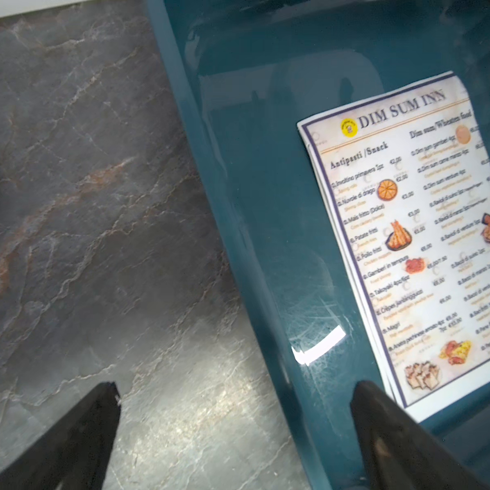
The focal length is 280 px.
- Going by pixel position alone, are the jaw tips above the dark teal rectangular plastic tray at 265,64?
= no
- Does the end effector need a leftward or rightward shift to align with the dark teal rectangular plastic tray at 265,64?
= right
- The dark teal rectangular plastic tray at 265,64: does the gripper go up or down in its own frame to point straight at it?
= up
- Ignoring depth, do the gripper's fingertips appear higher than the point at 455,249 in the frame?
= no
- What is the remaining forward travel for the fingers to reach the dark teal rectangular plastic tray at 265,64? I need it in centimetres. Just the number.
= 15.2
